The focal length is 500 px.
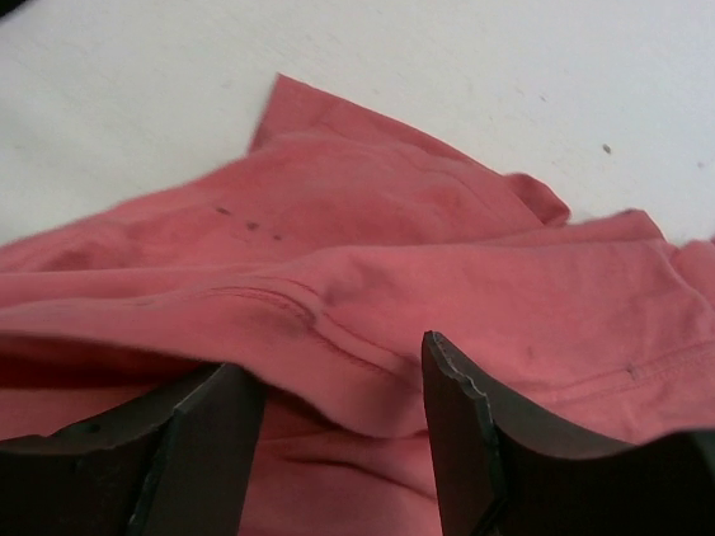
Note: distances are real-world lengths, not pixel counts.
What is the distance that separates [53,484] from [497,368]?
179 millimetres

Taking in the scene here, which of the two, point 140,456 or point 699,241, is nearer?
point 140,456

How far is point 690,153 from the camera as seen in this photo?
35.1 centimetres

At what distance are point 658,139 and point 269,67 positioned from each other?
0.273 meters

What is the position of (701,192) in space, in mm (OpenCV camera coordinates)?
(239, -53, 340)

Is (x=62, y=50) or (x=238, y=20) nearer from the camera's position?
(x=62, y=50)

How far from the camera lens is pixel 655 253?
0.261m

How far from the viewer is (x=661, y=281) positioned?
0.838ft

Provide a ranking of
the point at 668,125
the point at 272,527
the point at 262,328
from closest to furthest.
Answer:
the point at 262,328 < the point at 272,527 < the point at 668,125

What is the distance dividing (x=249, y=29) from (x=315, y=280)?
246mm

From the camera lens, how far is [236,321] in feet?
0.405

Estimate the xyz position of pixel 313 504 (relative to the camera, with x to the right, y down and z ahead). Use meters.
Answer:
(-0.016, 0.083, 0.170)

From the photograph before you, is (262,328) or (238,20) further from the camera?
(238,20)

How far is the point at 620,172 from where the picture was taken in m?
0.334

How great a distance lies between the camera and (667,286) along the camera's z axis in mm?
255

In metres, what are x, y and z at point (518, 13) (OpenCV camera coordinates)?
(0.119, -0.187, 0.368)

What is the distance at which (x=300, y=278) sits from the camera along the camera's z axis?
0.450 ft

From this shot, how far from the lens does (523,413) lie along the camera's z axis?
0.086 m

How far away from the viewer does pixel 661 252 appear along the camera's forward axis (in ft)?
0.868

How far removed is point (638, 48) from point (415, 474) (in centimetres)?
36.7

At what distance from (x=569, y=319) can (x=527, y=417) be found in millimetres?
163

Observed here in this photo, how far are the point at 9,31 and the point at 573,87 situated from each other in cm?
35.9

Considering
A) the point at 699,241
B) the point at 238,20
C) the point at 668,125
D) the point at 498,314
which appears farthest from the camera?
the point at 668,125
